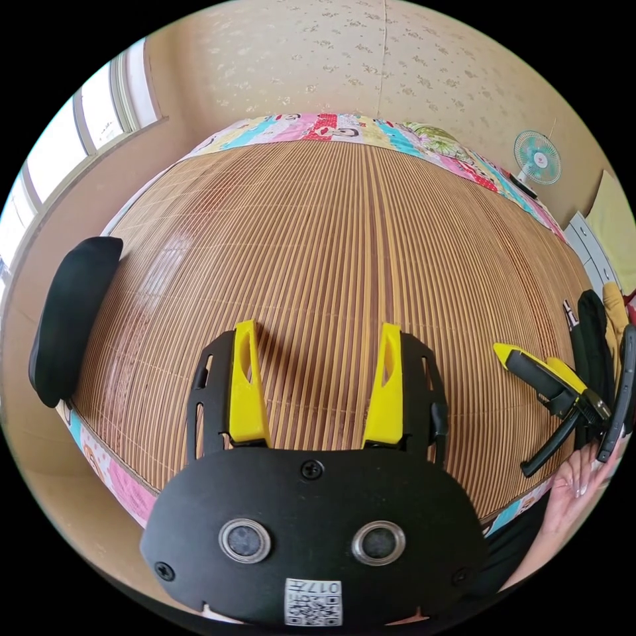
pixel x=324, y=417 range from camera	0.15 m
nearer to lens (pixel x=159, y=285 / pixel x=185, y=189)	pixel x=159, y=285
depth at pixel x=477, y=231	0.28 m
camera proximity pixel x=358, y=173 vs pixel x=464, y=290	pixel x=464, y=290
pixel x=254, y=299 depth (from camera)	0.20 m
